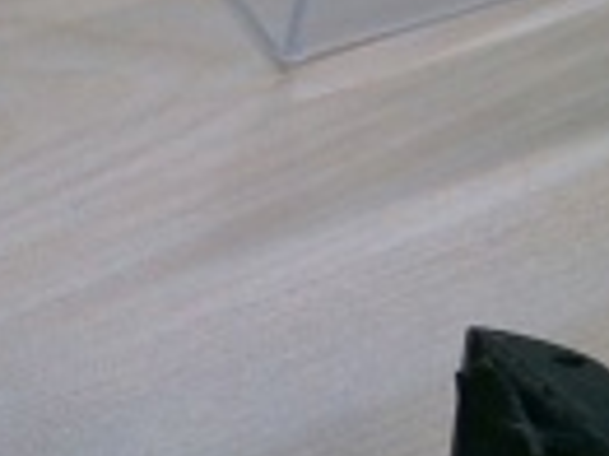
- Find the depth of pixel (518, 309). [metres] Reply in plain English.
- Pixel (518, 309) appears at a camera distance of 0.167 m.
- need distance pixel (467, 267) to pixel (276, 137)
[metres] Reply in plain English.
- The 3D distance between pixel (467, 267) and pixel (276, 137) comes to 0.039 m.
- How far is pixel (276, 137) from where the picture was taken (metres)? Reply in plain English.
- The distance between the lens and pixel (276, 137) is 0.181 m.
- What's the range from the camera to pixel (485, 248) (metres)? Reply in plain English.
- From the viewpoint of this photo, pixel (485, 248) is 0.173 m away.
- Pixel (262, 407) is how far from the camera (metres)? Reply in plain English.
- In this image, the depth of pixel (262, 407) is roughly 0.148 m.
